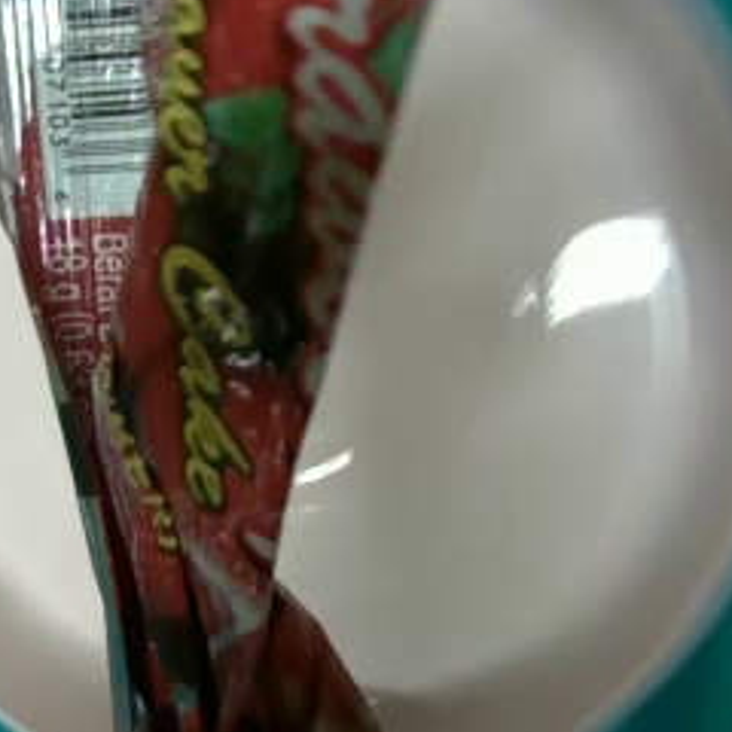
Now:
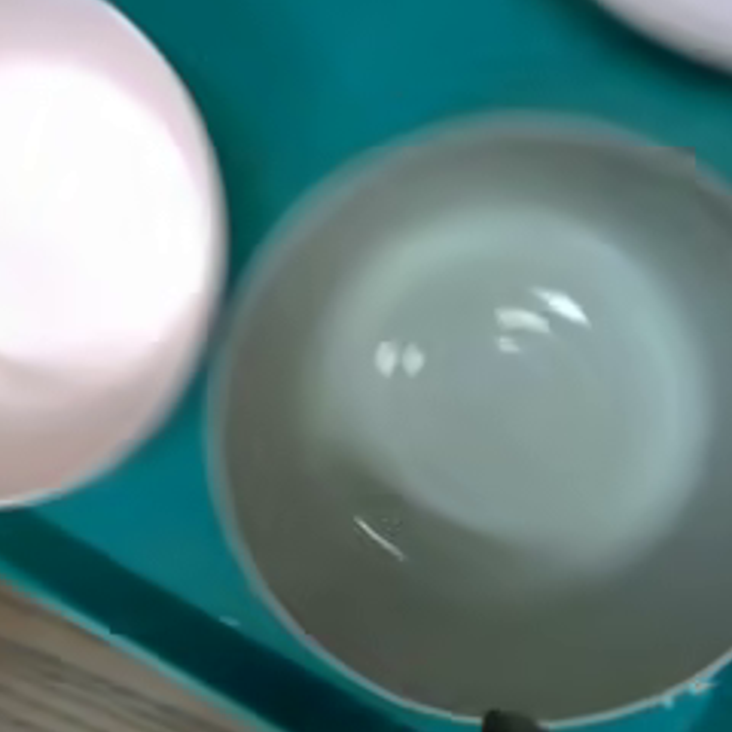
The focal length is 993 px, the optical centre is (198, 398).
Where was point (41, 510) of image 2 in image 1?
out of view
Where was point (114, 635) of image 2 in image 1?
out of view
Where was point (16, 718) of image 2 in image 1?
out of view
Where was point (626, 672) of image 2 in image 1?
out of view
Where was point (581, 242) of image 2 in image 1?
out of view
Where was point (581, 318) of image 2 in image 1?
out of view
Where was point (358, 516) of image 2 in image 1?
out of view
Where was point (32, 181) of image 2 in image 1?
out of view
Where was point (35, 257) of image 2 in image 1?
out of view
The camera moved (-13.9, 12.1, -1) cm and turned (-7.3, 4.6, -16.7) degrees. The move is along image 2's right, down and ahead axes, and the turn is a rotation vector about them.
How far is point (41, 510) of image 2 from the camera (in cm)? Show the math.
Match in image 1: out of view, so can't triangulate
Depth: about 27.0 cm
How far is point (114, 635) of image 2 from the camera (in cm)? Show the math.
Match in image 1: out of view, so can't triangulate
Depth: about 25.1 cm
